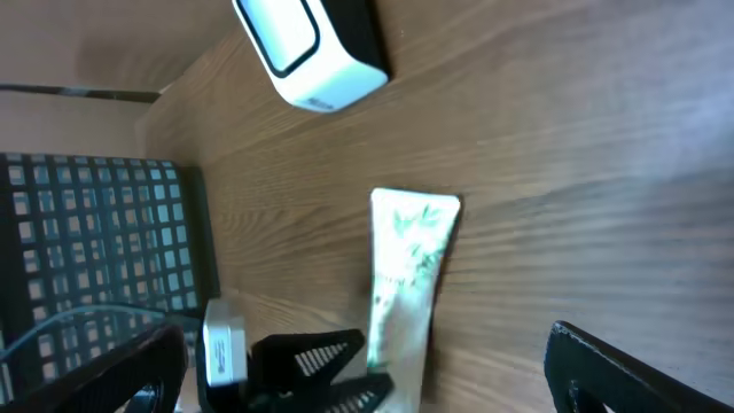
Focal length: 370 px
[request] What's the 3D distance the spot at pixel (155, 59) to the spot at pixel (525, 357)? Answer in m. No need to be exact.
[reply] 0.69 meters
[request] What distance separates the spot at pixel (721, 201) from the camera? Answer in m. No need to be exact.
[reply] 0.17 meters
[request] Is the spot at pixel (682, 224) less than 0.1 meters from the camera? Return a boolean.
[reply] false
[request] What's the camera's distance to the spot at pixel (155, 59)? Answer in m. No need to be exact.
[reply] 0.63 meters
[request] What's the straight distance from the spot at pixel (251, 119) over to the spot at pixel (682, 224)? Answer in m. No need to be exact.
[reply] 0.45 meters
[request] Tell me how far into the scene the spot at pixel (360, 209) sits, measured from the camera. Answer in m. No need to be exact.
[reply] 0.36 meters
